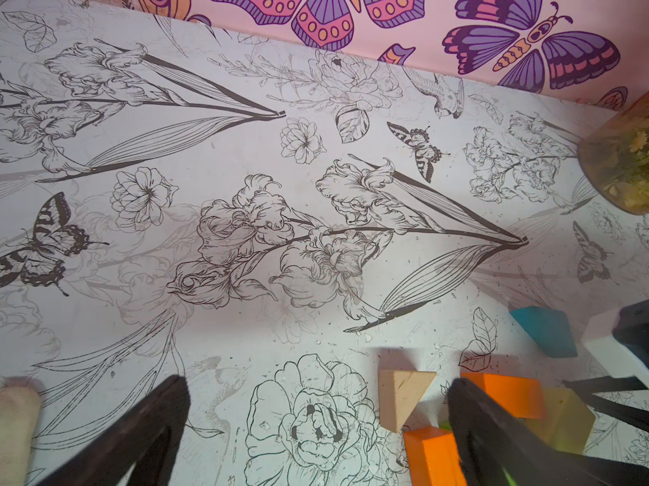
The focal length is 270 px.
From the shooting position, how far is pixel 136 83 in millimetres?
299

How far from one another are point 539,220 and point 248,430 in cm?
42.1

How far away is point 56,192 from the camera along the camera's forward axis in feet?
0.772

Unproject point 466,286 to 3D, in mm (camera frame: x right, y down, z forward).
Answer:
(156, 45, 305)

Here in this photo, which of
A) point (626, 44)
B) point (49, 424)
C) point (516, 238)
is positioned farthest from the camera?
point (626, 44)

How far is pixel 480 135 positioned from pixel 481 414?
0.433 m

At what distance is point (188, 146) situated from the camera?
0.285m

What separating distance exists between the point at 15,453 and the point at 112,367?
5.9 cm

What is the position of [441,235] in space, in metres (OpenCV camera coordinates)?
(0.138, -0.009, 0.324)

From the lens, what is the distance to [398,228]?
1.025 feet

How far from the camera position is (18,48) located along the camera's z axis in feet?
0.913

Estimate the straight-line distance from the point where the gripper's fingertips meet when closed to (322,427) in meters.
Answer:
0.154

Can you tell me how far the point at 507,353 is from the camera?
28.8 centimetres

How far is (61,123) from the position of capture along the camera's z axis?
0.852 ft

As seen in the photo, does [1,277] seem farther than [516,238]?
No

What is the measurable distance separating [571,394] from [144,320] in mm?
377

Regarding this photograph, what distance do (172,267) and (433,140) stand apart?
0.356 meters

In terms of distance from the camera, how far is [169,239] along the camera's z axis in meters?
0.245

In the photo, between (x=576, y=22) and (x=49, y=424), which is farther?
(x=576, y=22)

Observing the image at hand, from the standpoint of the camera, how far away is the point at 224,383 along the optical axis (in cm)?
21.5

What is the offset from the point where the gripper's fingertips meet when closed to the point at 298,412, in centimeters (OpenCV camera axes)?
(-2.0, 7.8, 12.4)

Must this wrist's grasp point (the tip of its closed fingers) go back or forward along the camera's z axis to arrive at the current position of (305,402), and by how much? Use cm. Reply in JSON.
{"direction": "forward", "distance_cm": 12.8}

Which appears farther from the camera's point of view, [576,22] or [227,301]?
[576,22]

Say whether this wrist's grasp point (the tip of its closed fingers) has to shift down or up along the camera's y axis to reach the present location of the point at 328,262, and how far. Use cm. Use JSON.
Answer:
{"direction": "up", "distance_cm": 3.1}

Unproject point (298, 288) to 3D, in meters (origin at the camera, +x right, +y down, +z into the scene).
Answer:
(-0.025, 0.040, 0.257)

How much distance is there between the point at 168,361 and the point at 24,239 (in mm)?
150

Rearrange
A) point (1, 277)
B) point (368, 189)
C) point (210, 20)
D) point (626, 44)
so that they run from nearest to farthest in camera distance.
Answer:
point (1, 277), point (368, 189), point (210, 20), point (626, 44)
